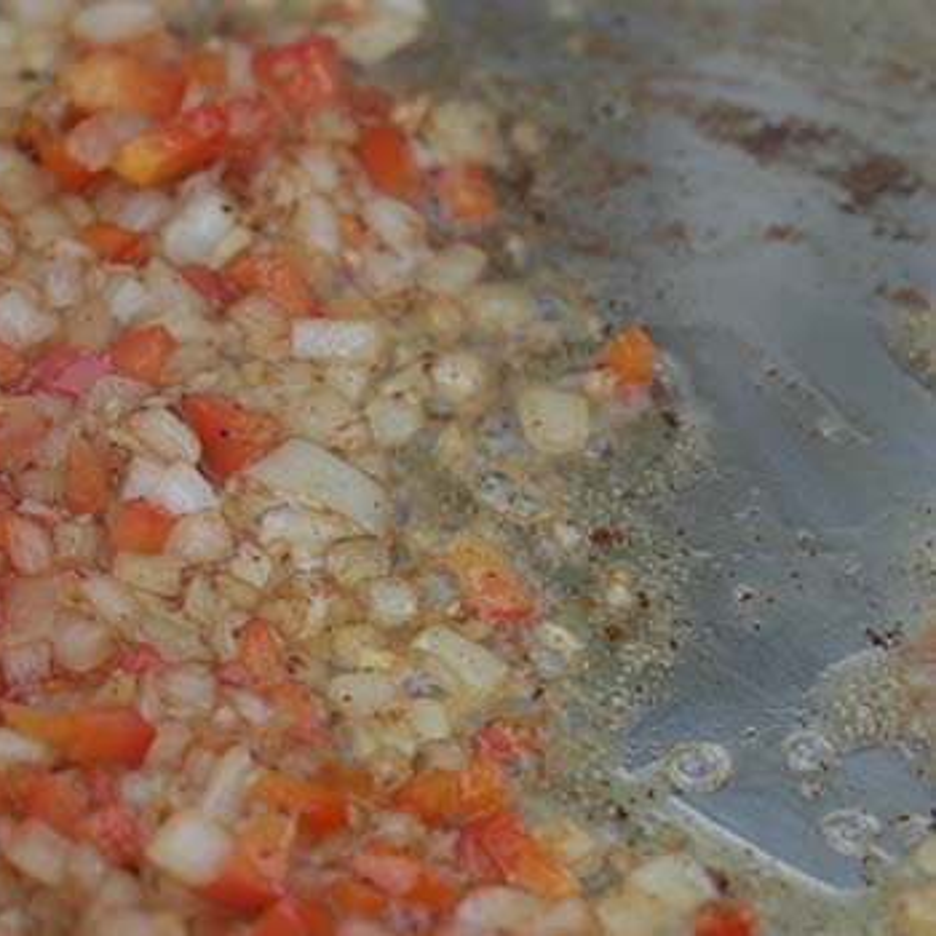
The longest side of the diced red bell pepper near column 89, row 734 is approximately 1.4 cm.
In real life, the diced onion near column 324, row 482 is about 1.4 cm long.
